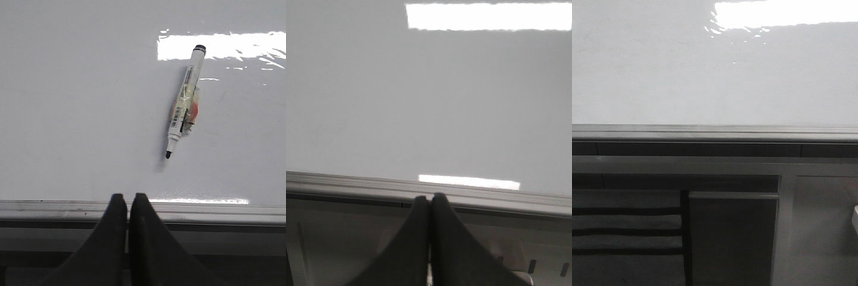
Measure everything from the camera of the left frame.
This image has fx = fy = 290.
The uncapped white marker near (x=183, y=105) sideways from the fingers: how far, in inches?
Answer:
Looks like 2.5in right.
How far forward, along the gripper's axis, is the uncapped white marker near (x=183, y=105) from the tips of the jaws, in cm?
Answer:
21.0cm more.
